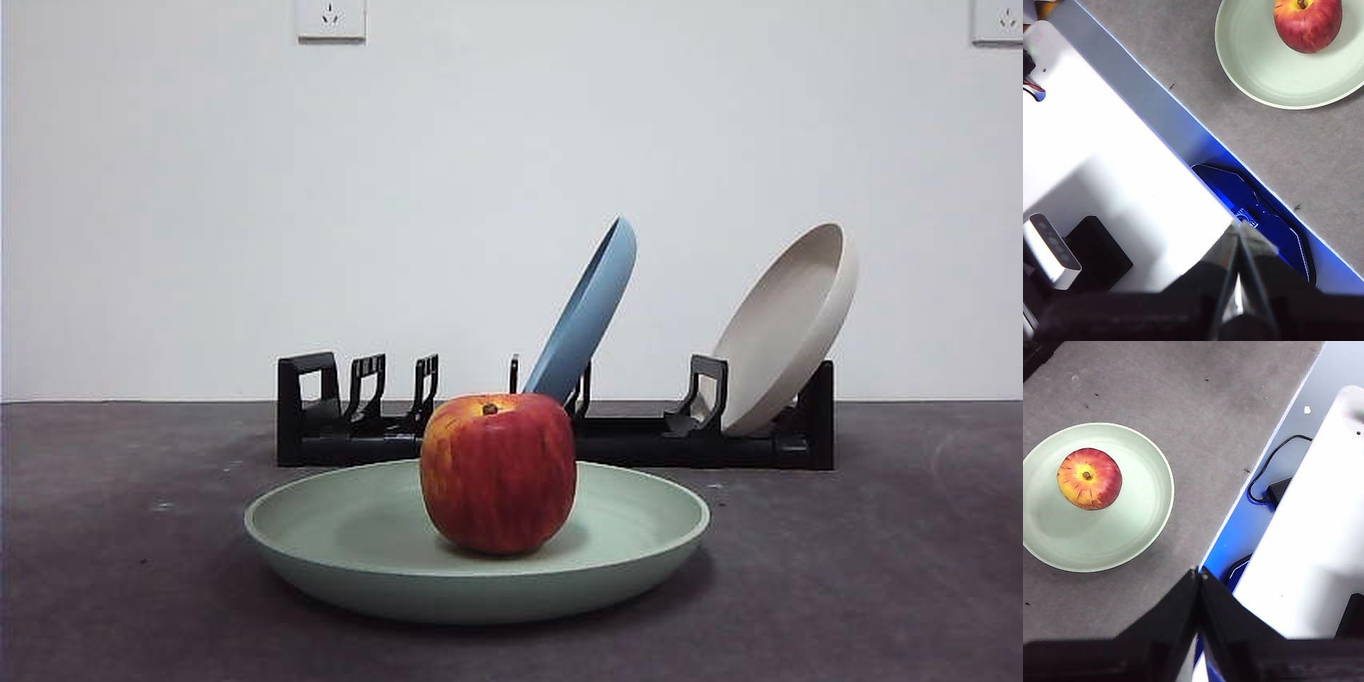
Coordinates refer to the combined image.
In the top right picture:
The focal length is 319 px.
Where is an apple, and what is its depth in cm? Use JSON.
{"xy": [1309, 23], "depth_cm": 31.2}
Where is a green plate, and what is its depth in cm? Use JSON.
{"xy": [1291, 79], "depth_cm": 37.4}
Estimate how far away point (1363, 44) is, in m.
0.36
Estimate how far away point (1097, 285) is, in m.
0.37
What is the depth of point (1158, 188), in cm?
39.5
